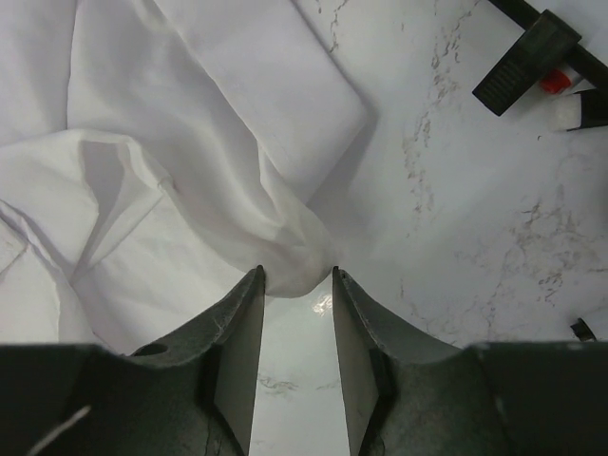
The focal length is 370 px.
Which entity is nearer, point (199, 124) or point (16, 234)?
point (199, 124)

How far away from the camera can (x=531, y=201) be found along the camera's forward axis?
0.15m

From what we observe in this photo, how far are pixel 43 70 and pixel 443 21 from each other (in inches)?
6.80

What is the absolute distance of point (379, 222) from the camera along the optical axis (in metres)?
0.16

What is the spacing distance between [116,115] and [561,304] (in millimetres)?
208

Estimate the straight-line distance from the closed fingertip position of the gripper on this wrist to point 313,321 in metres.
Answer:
0.04

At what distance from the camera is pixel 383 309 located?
0.338 ft

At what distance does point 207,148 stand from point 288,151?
3.8 cm

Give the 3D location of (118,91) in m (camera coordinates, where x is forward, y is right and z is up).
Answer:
(0.166, -0.083, 0.062)

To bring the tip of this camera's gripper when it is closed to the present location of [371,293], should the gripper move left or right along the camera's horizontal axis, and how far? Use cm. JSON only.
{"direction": "right", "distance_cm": 3.4}

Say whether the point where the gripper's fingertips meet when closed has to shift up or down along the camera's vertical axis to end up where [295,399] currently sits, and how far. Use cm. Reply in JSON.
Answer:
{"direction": "down", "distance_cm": 6.8}

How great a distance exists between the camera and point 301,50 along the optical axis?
6.09 inches

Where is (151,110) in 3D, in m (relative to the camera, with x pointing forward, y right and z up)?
(0.165, -0.067, 0.053)

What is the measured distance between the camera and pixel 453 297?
0.528 feet

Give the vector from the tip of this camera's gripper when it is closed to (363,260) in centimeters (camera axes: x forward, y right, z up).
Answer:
(1.9, 3.0, 0.6)

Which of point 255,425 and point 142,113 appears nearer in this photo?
point 142,113

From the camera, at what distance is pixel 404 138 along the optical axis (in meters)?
0.15

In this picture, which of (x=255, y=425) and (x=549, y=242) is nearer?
(x=549, y=242)

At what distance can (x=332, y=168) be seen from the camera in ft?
0.54

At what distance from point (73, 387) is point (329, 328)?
15.4 cm

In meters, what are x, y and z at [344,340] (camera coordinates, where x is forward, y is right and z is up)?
(0.111, 0.013, -0.033)

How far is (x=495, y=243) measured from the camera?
15.2 cm

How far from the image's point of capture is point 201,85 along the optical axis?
0.16 meters

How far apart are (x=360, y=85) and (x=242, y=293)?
98mm

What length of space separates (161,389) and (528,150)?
5.94 inches
